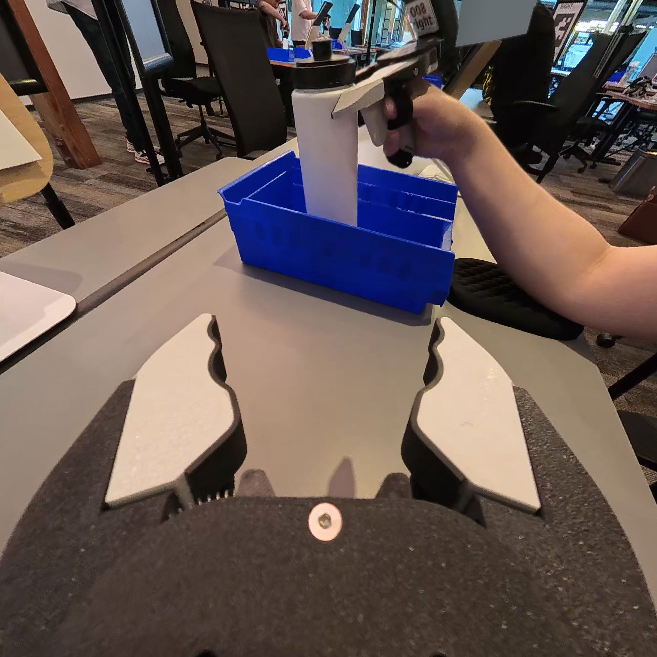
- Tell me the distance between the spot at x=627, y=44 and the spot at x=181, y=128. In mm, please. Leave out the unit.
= 3925
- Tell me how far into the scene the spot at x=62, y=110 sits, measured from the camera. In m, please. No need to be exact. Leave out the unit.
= 2.04
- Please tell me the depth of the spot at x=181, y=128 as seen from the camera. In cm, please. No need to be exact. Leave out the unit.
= 333
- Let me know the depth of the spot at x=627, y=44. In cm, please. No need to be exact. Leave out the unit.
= 130
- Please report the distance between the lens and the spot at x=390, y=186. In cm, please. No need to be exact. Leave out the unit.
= 44
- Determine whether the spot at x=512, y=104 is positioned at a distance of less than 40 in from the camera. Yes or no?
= No
